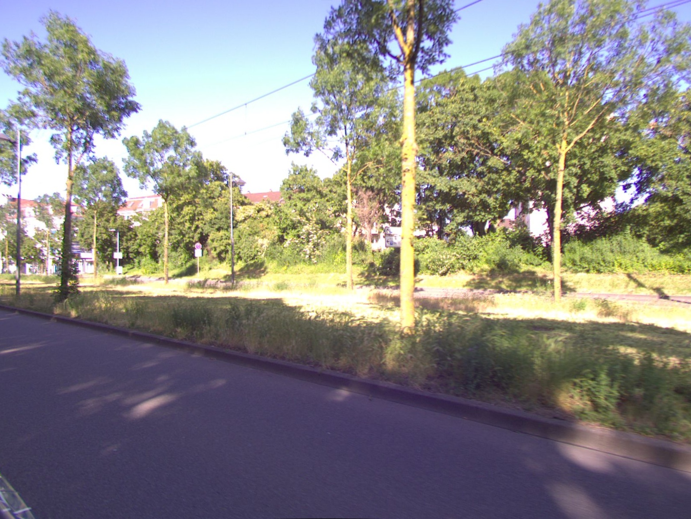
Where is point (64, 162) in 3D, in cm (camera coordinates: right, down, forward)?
(-1077, -359, 1610)

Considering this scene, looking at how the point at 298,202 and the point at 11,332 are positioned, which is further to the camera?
the point at 298,202

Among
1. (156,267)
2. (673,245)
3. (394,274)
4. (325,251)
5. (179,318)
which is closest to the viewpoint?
(179,318)

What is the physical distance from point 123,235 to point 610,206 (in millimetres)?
56702

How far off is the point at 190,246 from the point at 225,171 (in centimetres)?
948

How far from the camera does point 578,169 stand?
20.7 m

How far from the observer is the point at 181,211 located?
47.7 metres

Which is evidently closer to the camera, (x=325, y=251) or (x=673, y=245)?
(x=673, y=245)

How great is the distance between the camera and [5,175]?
64.2ft

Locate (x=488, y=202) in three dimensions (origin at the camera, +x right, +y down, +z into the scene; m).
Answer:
(8.78, -3.41, 26.91)

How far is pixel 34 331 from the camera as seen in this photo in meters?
9.81

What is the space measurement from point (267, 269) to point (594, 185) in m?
26.1

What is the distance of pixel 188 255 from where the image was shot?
5069 cm

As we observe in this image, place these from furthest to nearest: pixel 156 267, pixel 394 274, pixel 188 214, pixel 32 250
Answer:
pixel 32 250 → pixel 156 267 → pixel 188 214 → pixel 394 274

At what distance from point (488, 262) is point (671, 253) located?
8.78m

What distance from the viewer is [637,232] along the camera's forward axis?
24387 mm

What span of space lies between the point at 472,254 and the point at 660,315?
629 inches

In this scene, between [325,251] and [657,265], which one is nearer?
[657,265]

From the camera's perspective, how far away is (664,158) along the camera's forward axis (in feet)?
62.5

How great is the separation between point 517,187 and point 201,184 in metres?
21.0

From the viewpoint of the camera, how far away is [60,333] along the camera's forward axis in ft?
30.5

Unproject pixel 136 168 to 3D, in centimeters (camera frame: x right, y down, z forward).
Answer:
(-1266, -539, 2561)

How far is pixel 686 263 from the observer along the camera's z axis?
2004 cm
